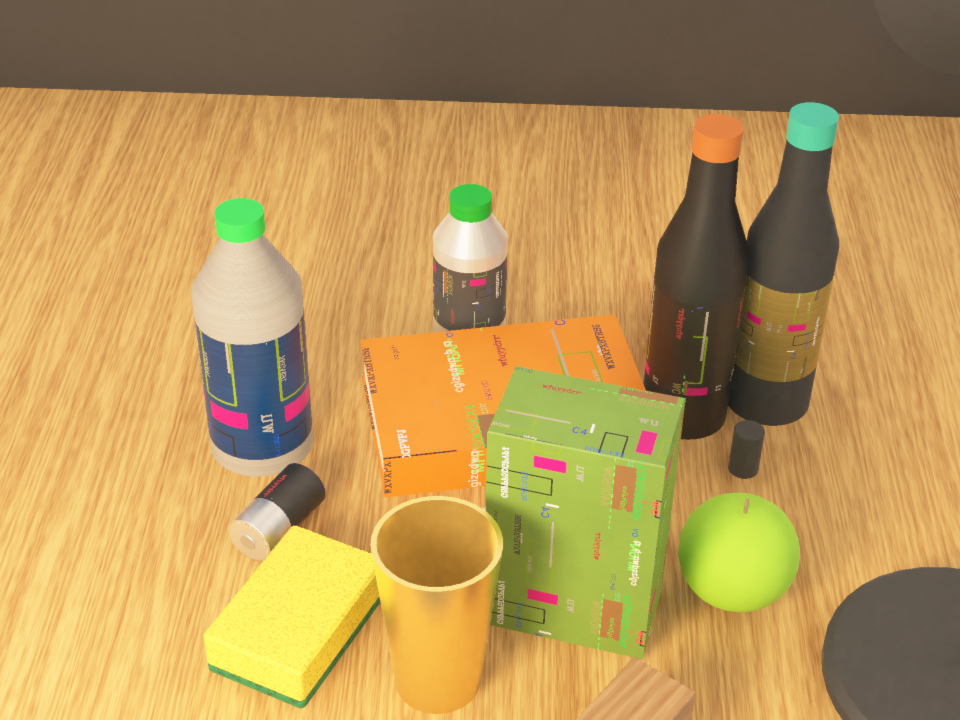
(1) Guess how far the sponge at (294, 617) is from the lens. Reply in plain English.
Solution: It's roughly 0.917m from the lens.
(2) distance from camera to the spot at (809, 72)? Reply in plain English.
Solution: Roughly 1.410m.
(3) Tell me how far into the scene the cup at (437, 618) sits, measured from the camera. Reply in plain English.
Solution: Close to 0.840m.
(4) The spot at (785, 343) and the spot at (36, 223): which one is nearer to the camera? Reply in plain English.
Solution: The nearer one is the spot at (785, 343).
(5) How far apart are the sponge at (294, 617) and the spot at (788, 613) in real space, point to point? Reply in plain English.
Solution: 0.301m or so.
